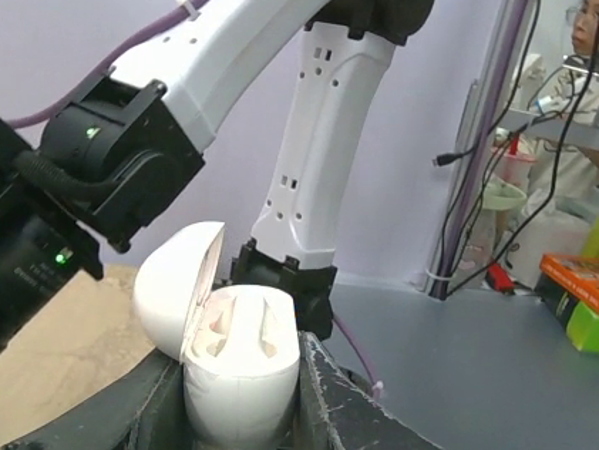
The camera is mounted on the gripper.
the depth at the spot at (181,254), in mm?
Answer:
Estimated at 122 mm.
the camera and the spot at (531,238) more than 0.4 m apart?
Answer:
yep
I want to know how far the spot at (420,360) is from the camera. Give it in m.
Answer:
Looks like 0.647 m.
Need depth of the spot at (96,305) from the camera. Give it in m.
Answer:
It's 0.641 m away.
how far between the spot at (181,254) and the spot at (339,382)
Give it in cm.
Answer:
The distance is about 4.5 cm.
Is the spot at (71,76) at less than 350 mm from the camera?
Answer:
nope
